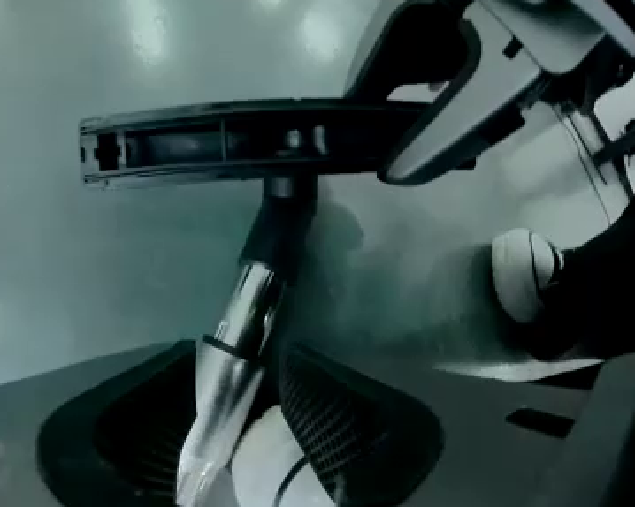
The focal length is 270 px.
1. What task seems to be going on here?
Handling a vacuum cleaner attachment
2. Judge whether the point at 131,165 lies more than 4.8 cm away from the camera. Return JSON.
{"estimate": true}
3. how far away is the silver metal wand tube @ 250,310 from the camera in this shot
In centimetres, please. Return JSON.
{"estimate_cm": 16.1}
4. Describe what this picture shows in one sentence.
A gripper with two black textured fingers is by a shiny metal tube attached to a long black nozzle, above a smooth floor with a person's foot at the right.
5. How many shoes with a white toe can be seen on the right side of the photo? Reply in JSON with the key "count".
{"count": 1}
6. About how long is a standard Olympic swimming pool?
A standard Olympic swimming pool is 50 metres long.
